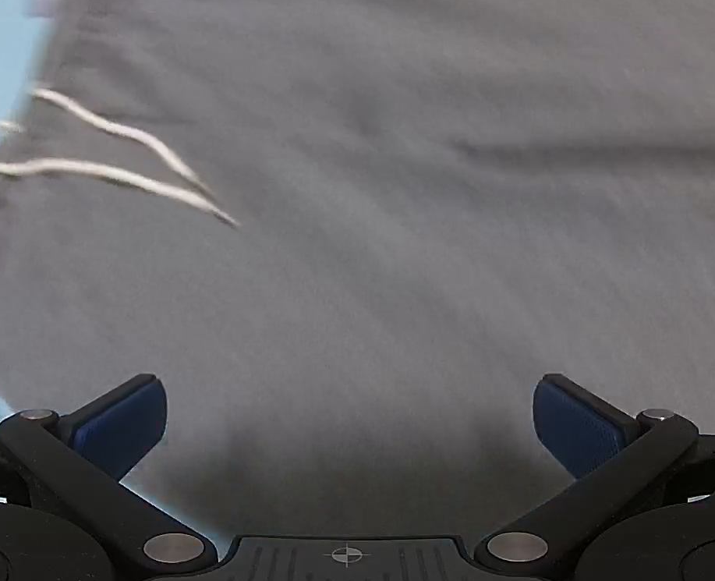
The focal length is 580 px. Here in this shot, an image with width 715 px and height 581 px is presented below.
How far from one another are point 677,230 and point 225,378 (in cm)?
23.5

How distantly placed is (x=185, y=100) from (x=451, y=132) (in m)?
0.171

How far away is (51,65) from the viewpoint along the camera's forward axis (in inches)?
15.10

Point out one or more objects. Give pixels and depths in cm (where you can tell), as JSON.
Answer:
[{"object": "white woven cord", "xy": [97, 170]}, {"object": "pants", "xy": [422, 160], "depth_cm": 29.7}]

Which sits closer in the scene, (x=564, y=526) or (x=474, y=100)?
(x=564, y=526)

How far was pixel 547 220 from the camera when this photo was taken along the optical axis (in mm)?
277

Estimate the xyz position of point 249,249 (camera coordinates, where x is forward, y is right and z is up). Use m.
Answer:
(0.300, -0.056, 0.021)

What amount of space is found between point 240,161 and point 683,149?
0.250 meters

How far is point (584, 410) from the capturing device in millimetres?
115

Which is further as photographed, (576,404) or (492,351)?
(492,351)

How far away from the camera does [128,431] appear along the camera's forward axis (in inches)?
4.58

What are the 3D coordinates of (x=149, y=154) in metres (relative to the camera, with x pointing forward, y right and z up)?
(0.337, -0.129, 0.082)

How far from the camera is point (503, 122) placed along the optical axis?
0.962 feet

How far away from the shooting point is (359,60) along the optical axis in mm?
332

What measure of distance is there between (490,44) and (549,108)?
0.204ft

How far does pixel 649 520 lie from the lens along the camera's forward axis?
6.5 centimetres

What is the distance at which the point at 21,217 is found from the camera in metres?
0.327

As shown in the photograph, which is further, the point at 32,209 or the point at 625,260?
the point at 32,209
